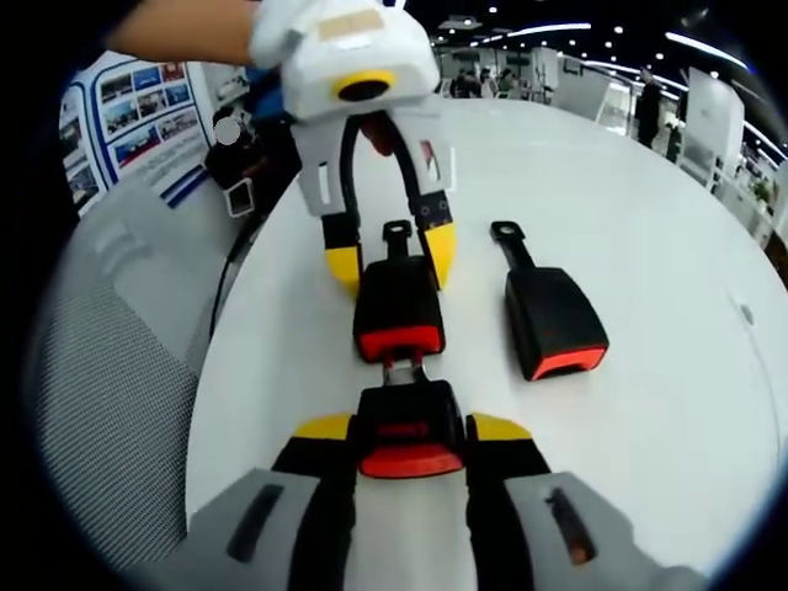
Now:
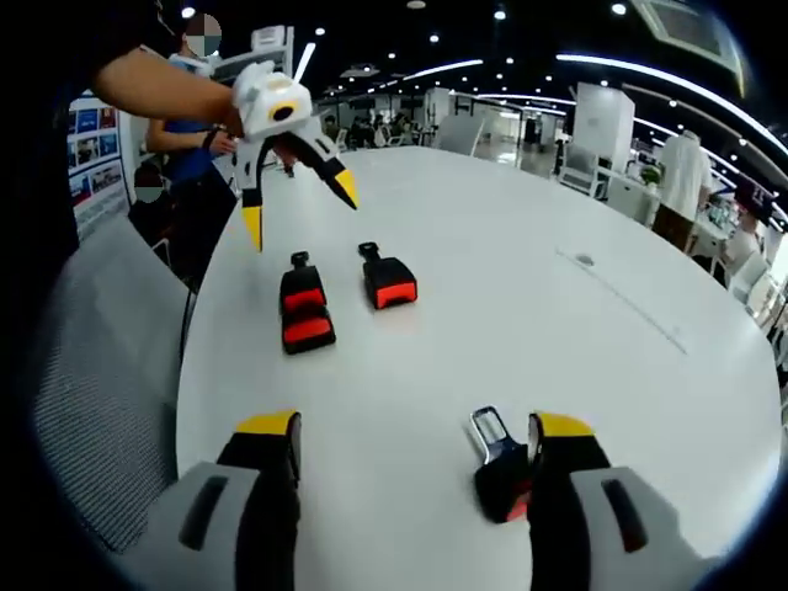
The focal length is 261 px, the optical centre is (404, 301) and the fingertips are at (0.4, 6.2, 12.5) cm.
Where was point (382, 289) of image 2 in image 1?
[550, 356]
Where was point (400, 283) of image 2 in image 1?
[582, 348]
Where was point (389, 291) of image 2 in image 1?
[561, 358]
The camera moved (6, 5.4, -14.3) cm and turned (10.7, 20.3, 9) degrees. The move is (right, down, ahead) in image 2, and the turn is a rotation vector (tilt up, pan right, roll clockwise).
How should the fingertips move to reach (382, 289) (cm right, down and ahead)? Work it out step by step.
Match in image 1: (550, 356)
Lens distortion: noticeable, but triangulation still works here
Without the rotation = (550, 356) rotated by (-10.7, -20.3, -9) degrees = (459, 384)
Disparity in y = 384 − 289 = 95 px
Pixels from centre = 384 − 301 = 83 px
Depth = (focal length × move down − pixels from centre × move ahead) ÷ disparity = (261 × 5.4 − 83 × (-14.3)) ÷ 95 = (1409.4 − (-1186.9)) ÷ 95 = 2596.3 ÷ 95 = 27.3 cm
Right of the camera = (x − centre x) × depth ÷ focal length = (382 − 404) × 27.3 ÷ 261 = -2.3 cm
Down from the camera = (y − centre y) × depth ÷ focal length = (289 − 301) × 27.3 ÷ 261 = -1.3 cm
Offset = (right, down, depth) − fingertips = (-2.3, -1.3, 27.3) − (0.4, 6.2, 12.5) = (-2.7, -7.5, 14.8) cm
Would the fingertips close on that exact spot? no
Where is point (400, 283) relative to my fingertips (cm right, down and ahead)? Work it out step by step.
Match in image 1: (582, 348)
Lens distortion: noticeable, but triangulation still works here
Without the rotation = (582, 348) rotated by (-10.7, -20.3, -9) degrees = (481, 370)
Disparity in y = 370 − 283 = 87 px
Pixels from centre = 370 − 301 = 69 px
Depth = (focal length × move down − pixels from centre × move ahead) ÷ disparity = (261 × 5.4 − 69 × (-14.3)) ÷ 87 = (1409.4 − (-986.7)) ÷ 87 = 2396.1 ÷ 87 = 27.5 cm
Right of the camera = (x − centre x) × depth ÷ focal length = (400 − 404) × 27.5 ÷ 261 = -0.4 cm
Down from the camera = (y − centre y) × depth ÷ focal length = (283 − 301) × 27.5 ÷ 261 = -1.9 cm
Offset = (right, down, depth) − fingertips = (-0.4, -1.9, 27.5) − (0.4, 6.2, 12.5) = (-0.8, -8.1, 15.0) cm
Would the fingertips close on that exact spot? no
